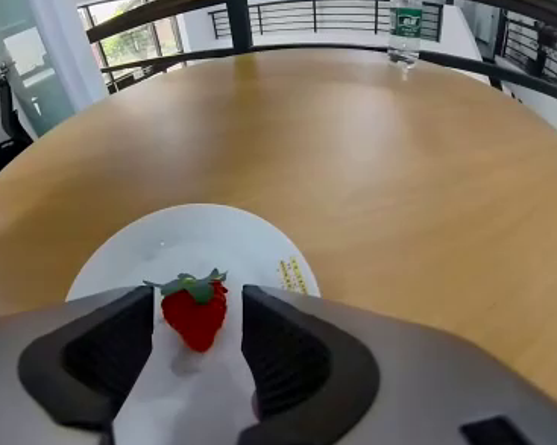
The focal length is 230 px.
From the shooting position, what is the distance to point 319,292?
139mm

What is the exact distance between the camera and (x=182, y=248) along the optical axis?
143mm

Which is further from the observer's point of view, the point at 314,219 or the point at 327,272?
the point at 314,219

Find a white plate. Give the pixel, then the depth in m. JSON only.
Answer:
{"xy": [172, 242], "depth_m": 0.145}

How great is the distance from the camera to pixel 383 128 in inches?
9.98

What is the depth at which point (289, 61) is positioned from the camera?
18.14 inches

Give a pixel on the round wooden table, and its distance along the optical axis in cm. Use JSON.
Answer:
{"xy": [398, 184], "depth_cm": 19.6}

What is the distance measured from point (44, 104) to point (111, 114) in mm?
1128

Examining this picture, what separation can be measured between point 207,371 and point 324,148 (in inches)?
8.19

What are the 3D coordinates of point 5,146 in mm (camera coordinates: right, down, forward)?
(-2115, -497, 896)

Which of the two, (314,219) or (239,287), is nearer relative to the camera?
(239,287)

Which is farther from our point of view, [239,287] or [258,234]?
[258,234]

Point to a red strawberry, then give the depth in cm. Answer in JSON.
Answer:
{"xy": [196, 310], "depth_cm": 10.0}

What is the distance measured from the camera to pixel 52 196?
7.05 inches

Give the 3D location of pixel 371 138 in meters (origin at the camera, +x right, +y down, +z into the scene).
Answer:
(0.102, -0.083, 0.239)

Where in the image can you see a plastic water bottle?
(405, 2)

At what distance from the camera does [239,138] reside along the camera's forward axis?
0.797ft

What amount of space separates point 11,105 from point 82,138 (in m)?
1.860

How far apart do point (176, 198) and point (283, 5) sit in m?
6.617

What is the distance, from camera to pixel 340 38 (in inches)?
170.42

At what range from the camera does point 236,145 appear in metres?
0.236
